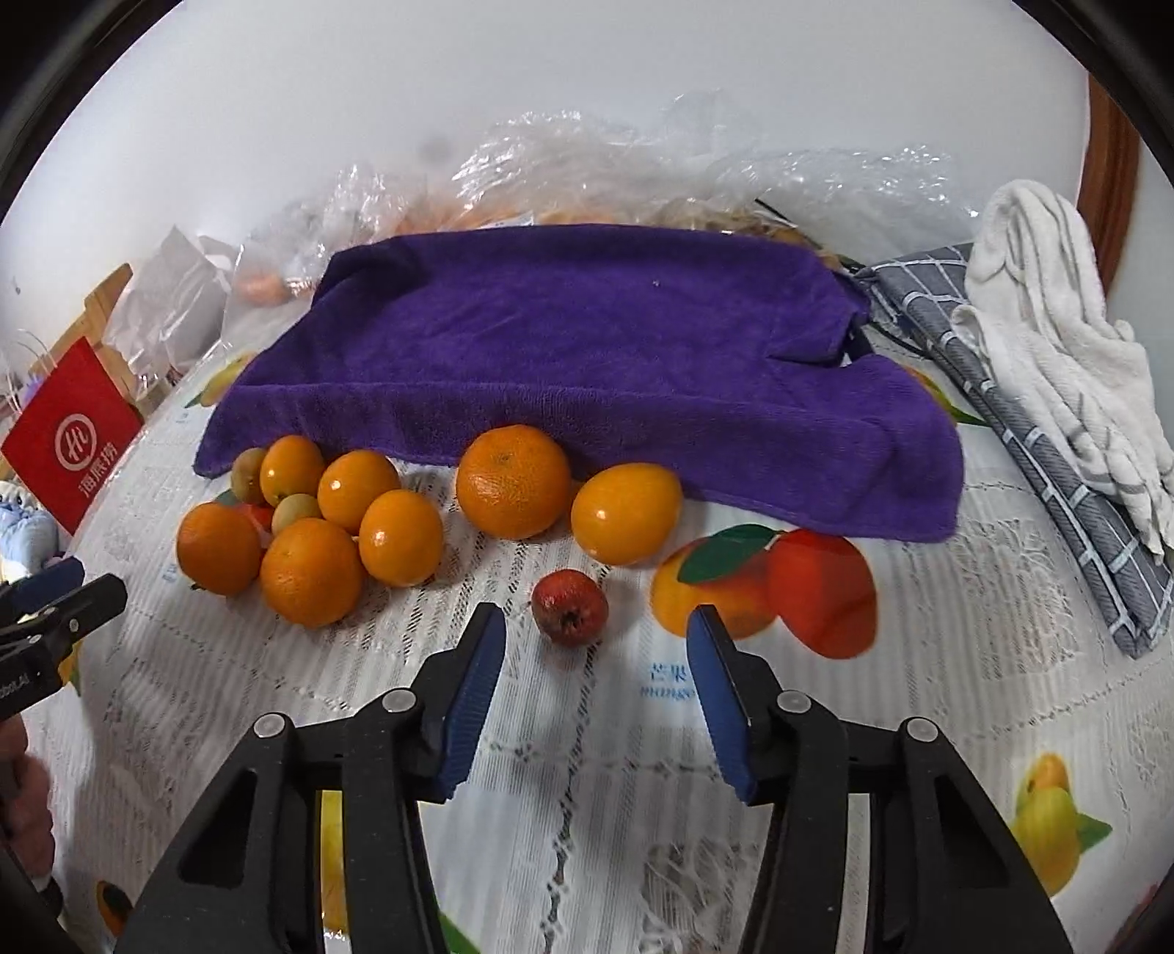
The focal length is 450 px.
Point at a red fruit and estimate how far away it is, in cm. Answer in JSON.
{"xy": [569, 604], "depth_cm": 12.7}
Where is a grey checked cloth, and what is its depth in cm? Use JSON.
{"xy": [915, 293], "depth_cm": 22.8}
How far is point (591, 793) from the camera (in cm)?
10.7
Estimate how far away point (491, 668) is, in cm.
10.4
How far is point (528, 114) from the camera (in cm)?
28.7
